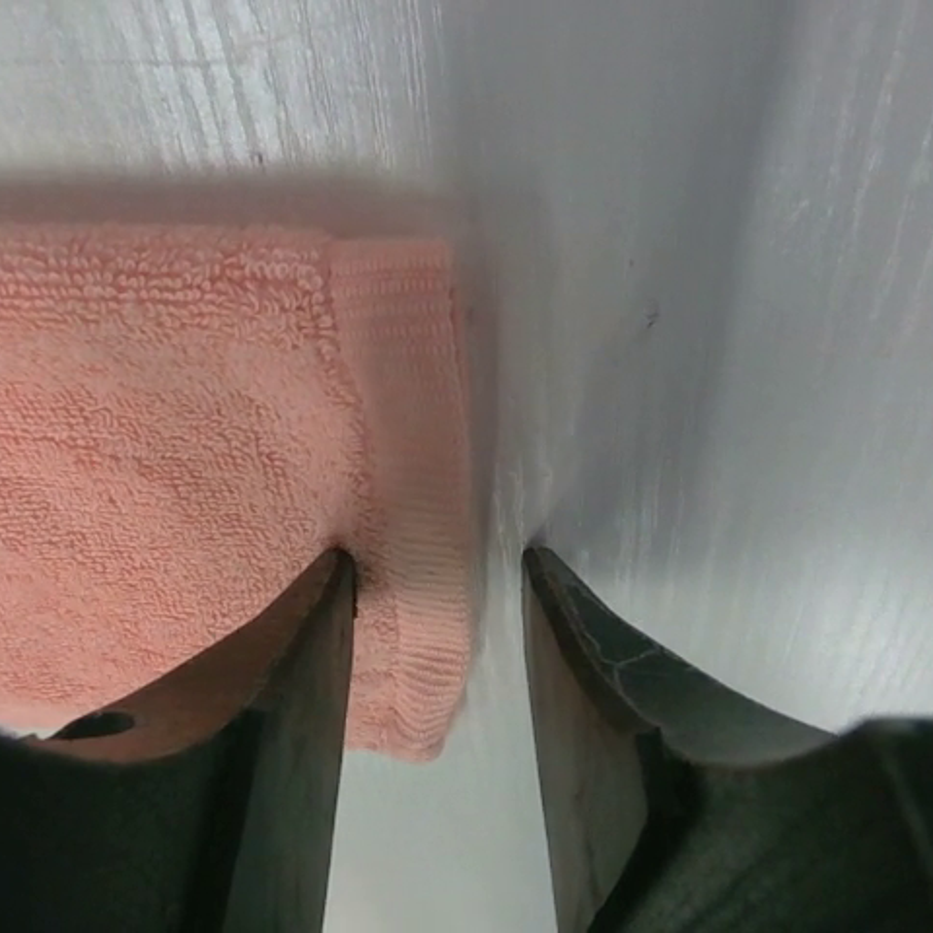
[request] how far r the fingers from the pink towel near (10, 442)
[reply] 74 mm
